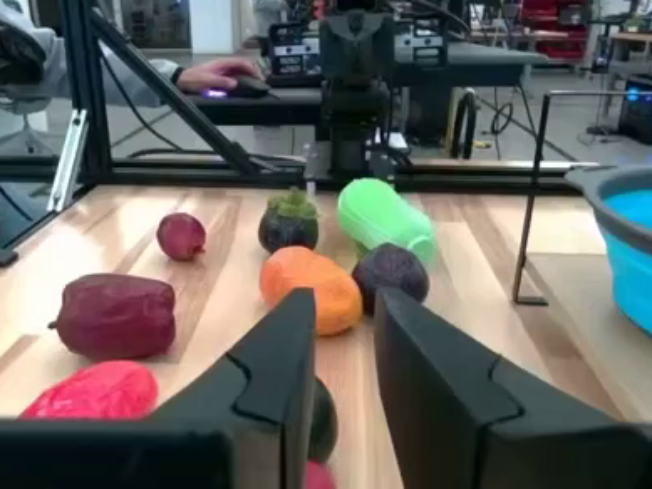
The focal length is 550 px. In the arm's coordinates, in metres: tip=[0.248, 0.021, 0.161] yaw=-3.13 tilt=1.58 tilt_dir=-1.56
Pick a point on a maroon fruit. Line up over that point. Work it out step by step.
Maroon fruit: at (113, 324)
Spot straight below the gripper: below the picture
Offset right in the picture ≈ -0.133 m
Offset up in the picture ≈ 0.227 m
Picture right, in the arm's axes = (cos(yaw), sin(yaw)) = (cos(-3.13), sin(-3.13)) = (-1.000, -0.012)
Picture up, in the arm's axes = (-sin(yaw), cos(yaw)) = (0.012, -1.000)
Move = offset right × picture right + offset up × picture up = -0.133 × (-1.000, -0.012) + 0.227 × (0.012, -1.000) = (0.136, -0.225) m
Target = tip + move = (0.248, 0.021) + (0.136, -0.225) = (0.384, -0.204) m
Distance to move = √(0.136² + (-0.225)²) = 0.263 m
Lined up already (within 0.02 m)? 0.263 ≥ 0.02, so no
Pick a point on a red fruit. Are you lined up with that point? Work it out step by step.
Red fruit: at (180, 233)
Spot straight below the gripper: below the picture
Offset right in the picture ≈ -0.122 m
Offset up in the picture ≈ 0.399 m
Picture right, in the arm's axes = (cos(yaw), sin(yaw)) = (cos(-3.13), sin(-3.13)) = (-1.000, -0.012)
Picture up, in the arm's axes = (-sin(yaw), cos(yaw)) = (0.012, -1.000)
Move = offset right × picture right + offset up × picture up = -0.122 × (-1.000, -0.012) + 0.399 × (0.012, -1.000) = (0.127, -0.398) m
Target = tip + move = (0.248, 0.021) + (0.127, -0.398) = (0.375, -0.377) m
Distance to move = √(0.127² + (-0.398)²) = 0.418 m
Lined up (within 0.02 m)? 0.418 ≥ 0.02, so no
